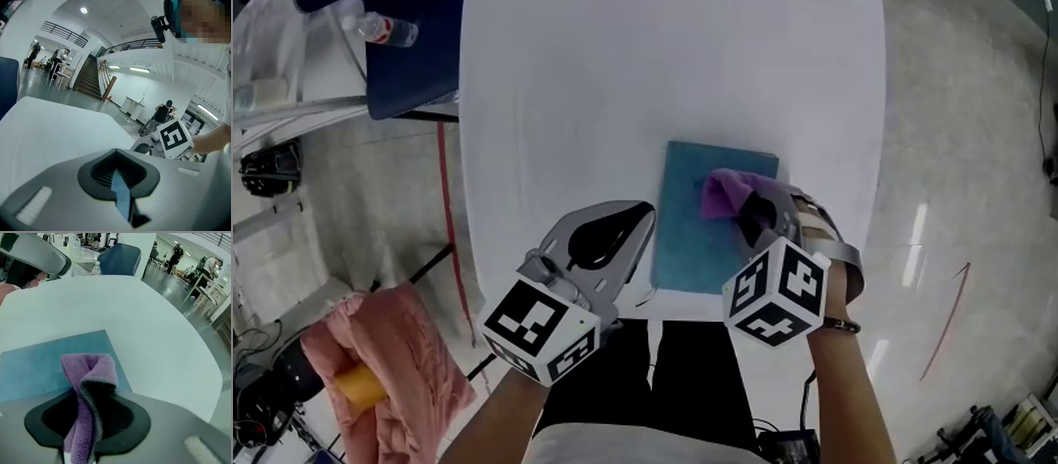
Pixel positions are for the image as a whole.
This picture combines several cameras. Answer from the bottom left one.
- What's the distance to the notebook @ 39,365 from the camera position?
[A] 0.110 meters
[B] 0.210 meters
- A
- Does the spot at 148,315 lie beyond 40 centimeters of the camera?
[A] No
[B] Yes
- A
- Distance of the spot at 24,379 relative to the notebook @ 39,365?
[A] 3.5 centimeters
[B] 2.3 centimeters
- A
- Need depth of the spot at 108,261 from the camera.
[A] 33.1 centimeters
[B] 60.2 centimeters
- B
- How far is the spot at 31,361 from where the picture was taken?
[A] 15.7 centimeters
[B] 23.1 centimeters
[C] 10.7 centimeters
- C
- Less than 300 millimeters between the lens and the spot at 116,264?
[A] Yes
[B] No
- B
